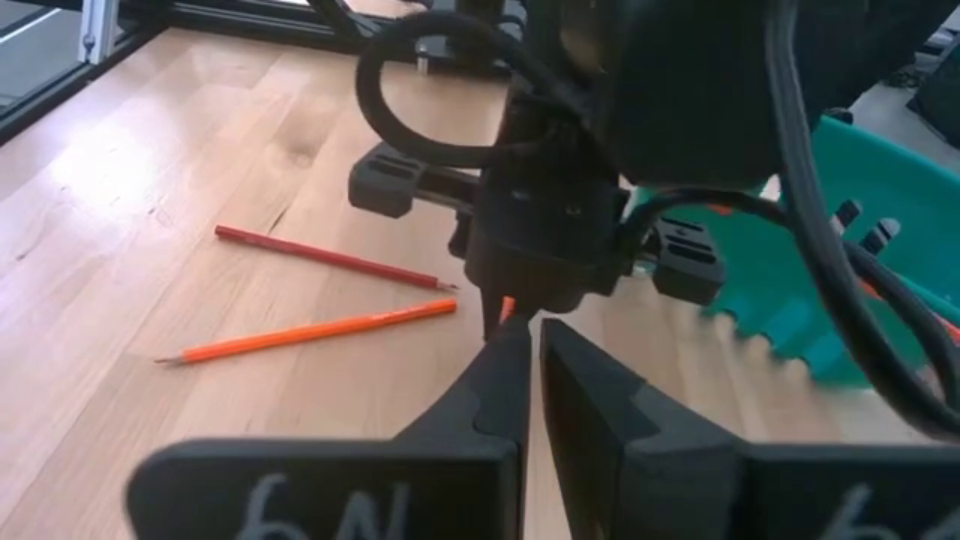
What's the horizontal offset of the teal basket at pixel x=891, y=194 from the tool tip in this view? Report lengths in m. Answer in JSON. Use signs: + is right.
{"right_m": 0.278}

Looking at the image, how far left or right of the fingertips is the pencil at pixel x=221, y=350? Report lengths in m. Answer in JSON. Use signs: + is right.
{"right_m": -0.159}

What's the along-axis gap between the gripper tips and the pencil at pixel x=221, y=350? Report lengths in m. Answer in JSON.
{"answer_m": 0.148}

